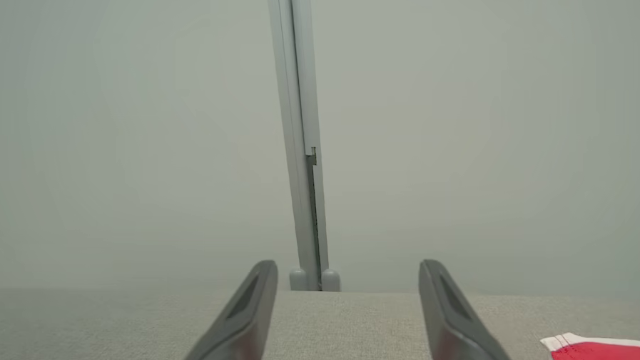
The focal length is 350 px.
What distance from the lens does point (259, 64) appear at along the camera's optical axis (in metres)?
0.688

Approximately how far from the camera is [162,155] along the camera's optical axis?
761 millimetres

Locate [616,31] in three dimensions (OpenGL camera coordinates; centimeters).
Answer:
(46.9, 23.7, -55.9)

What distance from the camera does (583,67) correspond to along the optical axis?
0.578 meters

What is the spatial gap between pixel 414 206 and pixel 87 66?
0.698 meters

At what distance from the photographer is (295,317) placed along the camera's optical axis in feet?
1.215

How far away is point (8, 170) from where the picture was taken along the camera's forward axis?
84.3 centimetres

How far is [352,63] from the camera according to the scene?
2.148 feet

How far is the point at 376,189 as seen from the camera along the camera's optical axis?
2.251 ft

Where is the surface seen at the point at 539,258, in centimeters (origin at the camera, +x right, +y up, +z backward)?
(42.4, -14.9, -64.4)

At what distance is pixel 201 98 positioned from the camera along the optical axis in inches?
28.38

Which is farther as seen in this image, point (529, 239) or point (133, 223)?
point (133, 223)

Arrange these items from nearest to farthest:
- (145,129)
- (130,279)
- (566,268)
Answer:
(566,268) < (145,129) < (130,279)

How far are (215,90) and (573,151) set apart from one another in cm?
65.8

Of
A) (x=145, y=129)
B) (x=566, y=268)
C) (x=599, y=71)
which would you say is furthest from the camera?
(x=145, y=129)

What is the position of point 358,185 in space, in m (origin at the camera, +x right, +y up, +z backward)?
(0.074, -0.011, -0.692)

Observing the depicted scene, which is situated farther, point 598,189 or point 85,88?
point 85,88

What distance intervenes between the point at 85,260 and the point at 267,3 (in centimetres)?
71.4

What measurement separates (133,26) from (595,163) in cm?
87.2

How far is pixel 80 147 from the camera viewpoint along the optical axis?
0.794 metres

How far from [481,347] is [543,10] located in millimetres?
673

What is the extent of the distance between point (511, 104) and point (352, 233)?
36.7 centimetres
